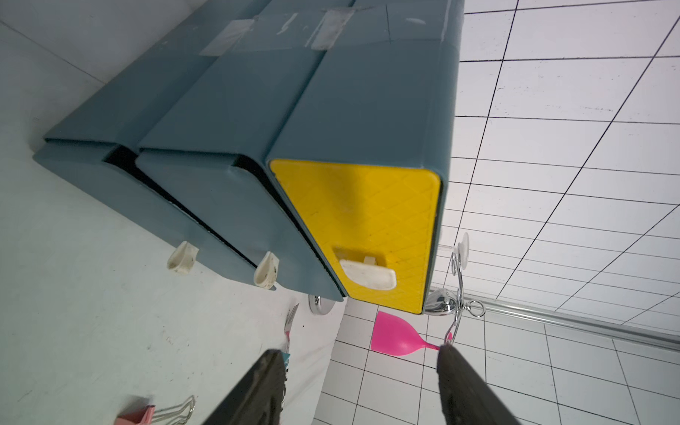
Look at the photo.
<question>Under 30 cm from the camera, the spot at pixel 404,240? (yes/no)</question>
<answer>yes</answer>
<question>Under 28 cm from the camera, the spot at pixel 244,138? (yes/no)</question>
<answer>yes</answer>
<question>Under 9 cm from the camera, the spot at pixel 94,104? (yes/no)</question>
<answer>no</answer>
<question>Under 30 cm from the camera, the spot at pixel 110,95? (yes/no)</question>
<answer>yes</answer>
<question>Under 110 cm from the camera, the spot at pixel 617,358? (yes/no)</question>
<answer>yes</answer>
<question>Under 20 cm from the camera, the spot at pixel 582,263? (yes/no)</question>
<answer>no</answer>
